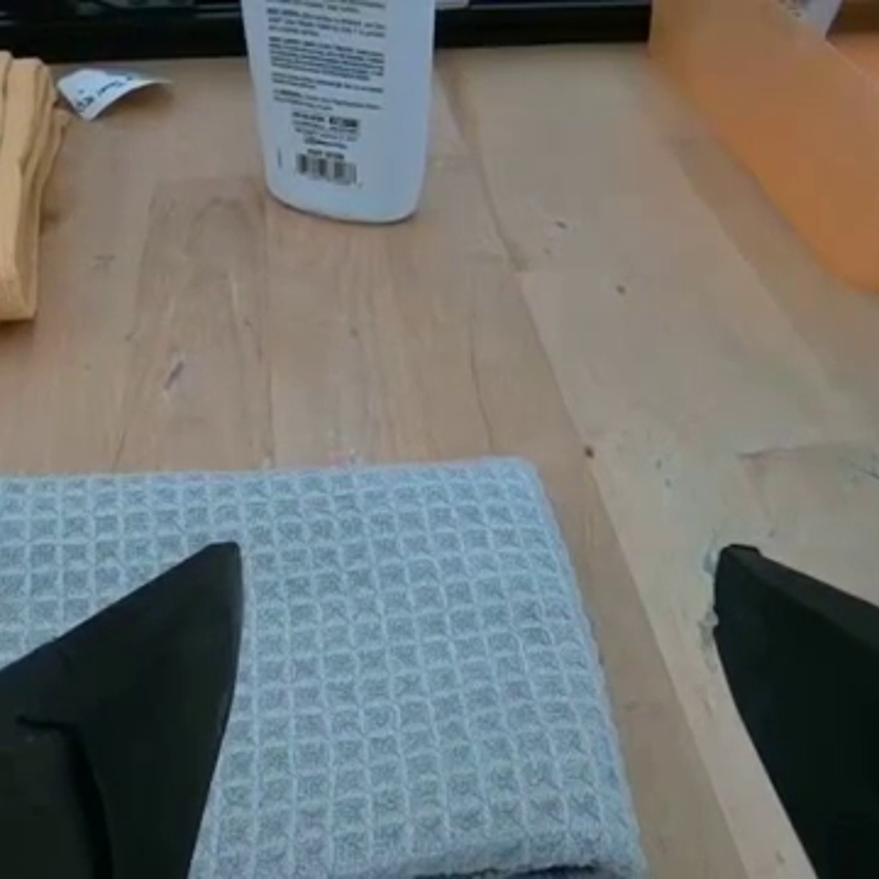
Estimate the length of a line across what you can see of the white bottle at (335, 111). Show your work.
Physical size ≈ 6.5 cm
Edge pixels: (260, 111), (428, 111)
Apparent size = 428 - 260 = 168 px
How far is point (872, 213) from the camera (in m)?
0.285
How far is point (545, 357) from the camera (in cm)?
27.2
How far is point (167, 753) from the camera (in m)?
0.078
